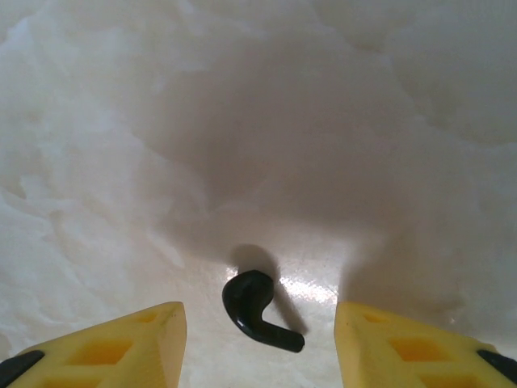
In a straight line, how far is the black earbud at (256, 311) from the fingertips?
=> 0.4 cm
